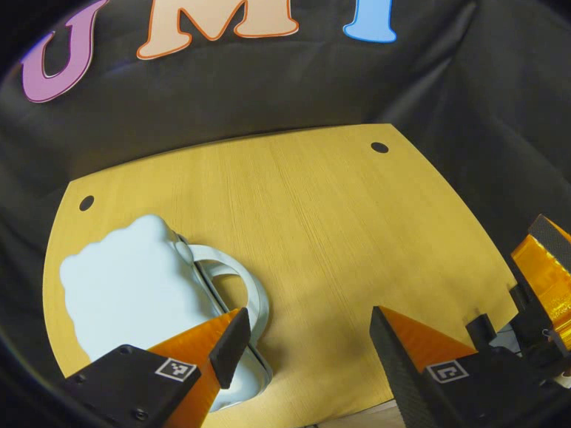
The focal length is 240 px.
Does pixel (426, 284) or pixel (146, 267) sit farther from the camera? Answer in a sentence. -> Pixel (426, 284), it's more distant.
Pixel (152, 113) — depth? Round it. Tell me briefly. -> About 47 centimetres from the camera.
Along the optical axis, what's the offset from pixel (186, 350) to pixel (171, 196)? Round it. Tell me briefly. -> About 41 centimetres further away.
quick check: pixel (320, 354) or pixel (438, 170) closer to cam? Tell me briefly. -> Looks like pixel (320, 354).
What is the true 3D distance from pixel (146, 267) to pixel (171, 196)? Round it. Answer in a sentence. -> They're about 29 centimetres apart.
